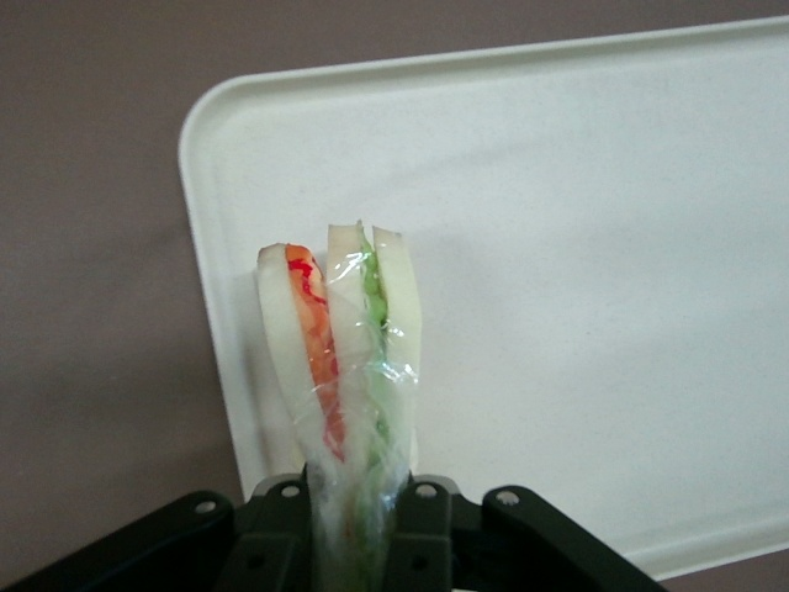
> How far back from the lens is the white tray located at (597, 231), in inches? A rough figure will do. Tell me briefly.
The camera is 9 inches from the white tray located at (597, 231).
